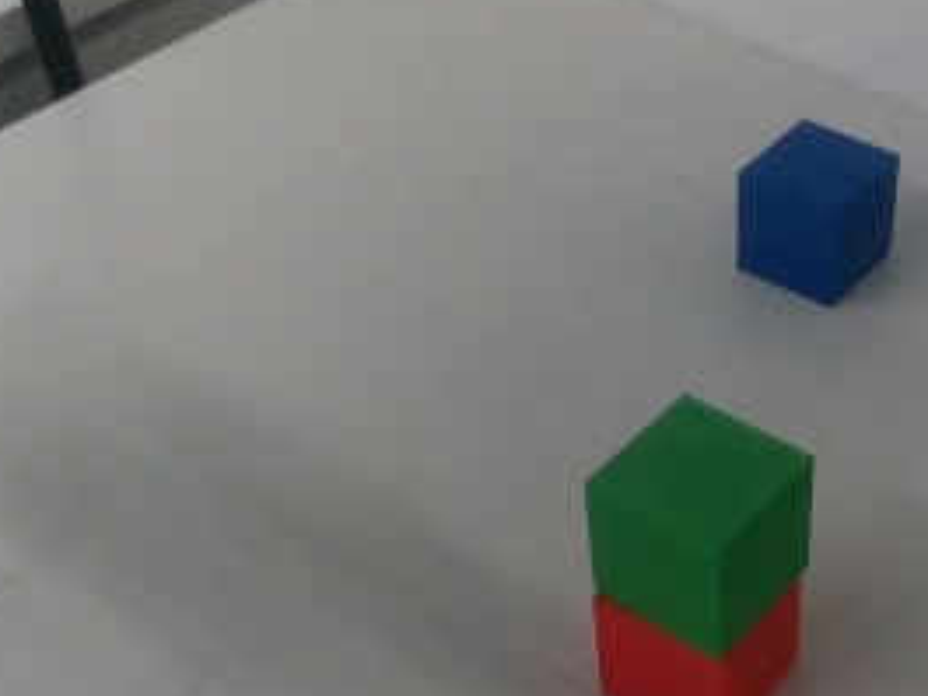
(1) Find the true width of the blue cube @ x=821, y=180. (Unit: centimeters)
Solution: approx. 7.2 centimeters
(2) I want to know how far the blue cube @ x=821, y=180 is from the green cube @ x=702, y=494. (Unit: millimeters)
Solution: approx. 244 millimeters
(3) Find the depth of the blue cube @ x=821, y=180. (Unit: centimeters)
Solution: approx. 65.7 centimeters
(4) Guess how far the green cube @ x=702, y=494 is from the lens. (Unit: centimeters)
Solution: approx. 46.5 centimeters
